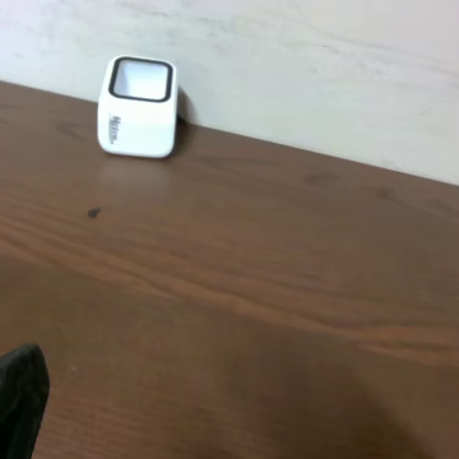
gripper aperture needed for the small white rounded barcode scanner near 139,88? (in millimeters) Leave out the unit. 86
